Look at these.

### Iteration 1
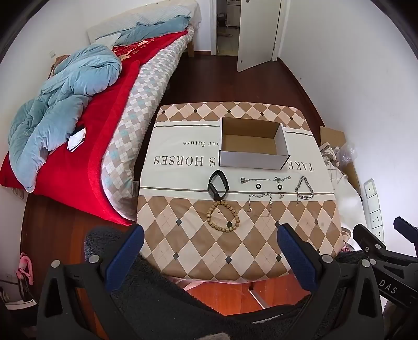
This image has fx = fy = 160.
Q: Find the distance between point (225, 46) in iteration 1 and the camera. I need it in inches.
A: 76.7 inches

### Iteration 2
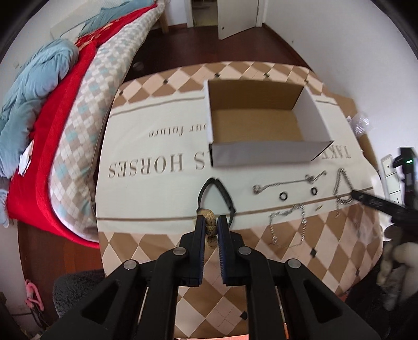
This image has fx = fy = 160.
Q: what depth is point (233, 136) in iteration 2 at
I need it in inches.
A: 10.2 inches
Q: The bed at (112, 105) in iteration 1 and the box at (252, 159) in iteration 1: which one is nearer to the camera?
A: the box
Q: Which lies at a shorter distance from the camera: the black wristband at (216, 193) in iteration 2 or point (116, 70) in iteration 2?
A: the black wristband at (216, 193) in iteration 2
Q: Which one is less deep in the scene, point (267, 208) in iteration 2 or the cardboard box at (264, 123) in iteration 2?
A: point (267, 208) in iteration 2
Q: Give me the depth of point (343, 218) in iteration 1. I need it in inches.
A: 22.6 inches
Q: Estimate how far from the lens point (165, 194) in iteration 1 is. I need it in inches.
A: 15.7 inches
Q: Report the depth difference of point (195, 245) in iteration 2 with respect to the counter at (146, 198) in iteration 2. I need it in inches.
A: -5.8 inches
